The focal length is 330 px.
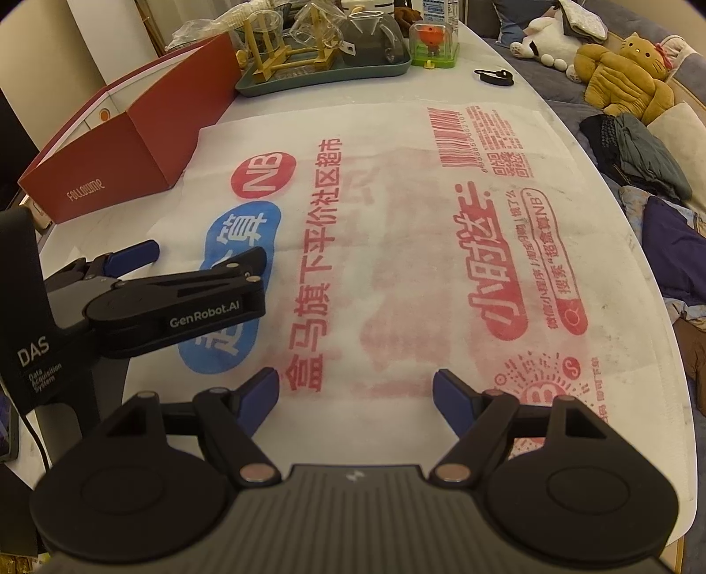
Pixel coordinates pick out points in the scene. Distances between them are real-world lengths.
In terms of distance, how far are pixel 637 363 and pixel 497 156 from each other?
0.660 feet

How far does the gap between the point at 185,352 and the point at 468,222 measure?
0.206 meters

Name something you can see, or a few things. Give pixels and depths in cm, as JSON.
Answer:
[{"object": "shopping bag", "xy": [397, 247], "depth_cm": 20.9}, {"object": "white marble tabletop", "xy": [588, 200], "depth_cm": 21.4}]

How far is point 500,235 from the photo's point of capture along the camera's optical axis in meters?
0.205

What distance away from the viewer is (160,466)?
5.2 centimetres

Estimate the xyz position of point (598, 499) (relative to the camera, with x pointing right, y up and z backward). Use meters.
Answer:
(0.045, -0.036, -0.041)

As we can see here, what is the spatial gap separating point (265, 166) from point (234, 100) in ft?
0.714

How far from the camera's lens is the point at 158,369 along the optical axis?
186 millimetres

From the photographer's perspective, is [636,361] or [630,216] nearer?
[636,361]

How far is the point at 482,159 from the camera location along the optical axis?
9.80 inches

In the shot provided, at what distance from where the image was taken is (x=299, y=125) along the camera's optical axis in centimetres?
30.8

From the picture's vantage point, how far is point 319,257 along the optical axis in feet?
0.698

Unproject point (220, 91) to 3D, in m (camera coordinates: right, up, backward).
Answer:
(-0.181, 0.283, -0.346)

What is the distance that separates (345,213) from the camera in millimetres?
230

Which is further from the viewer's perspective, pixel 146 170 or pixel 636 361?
pixel 146 170

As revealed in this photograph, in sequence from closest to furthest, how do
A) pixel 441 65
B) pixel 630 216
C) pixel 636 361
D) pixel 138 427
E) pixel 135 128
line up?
pixel 138 427, pixel 636 361, pixel 135 128, pixel 441 65, pixel 630 216

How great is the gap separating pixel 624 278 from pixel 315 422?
0.737ft

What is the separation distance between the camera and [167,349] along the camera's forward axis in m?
0.193
